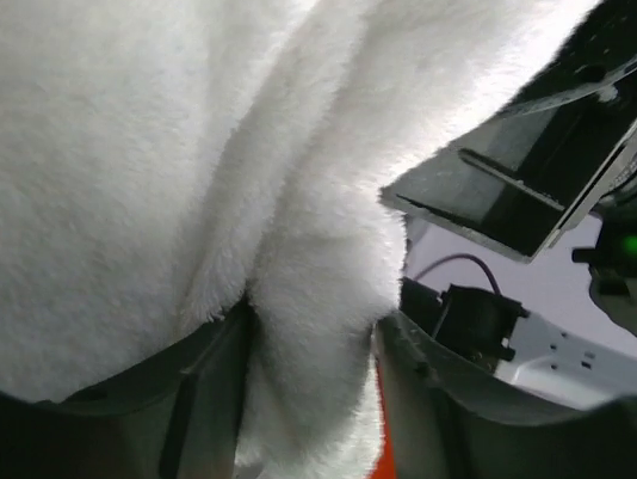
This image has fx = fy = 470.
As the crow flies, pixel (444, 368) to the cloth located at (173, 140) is 7.7 cm.
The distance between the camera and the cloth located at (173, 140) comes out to 10.7 cm.
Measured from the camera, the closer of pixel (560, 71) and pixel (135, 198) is pixel (135, 198).
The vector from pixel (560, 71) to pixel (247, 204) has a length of 11.0 cm.
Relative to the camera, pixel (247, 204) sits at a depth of 12.0 cm.
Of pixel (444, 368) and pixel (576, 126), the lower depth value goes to pixel (444, 368).
